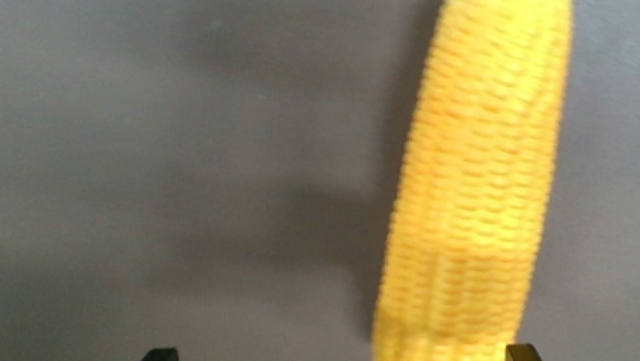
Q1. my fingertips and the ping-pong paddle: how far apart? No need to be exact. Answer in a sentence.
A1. I'd need a view that shows the ping-pong paddle, and this one doesn't.

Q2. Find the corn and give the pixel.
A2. (483, 194)

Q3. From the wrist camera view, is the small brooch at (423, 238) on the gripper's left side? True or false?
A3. This image doesn't seem to have a small brooch in it.

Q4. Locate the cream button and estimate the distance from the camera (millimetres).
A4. The camera can't see the cream button from here.

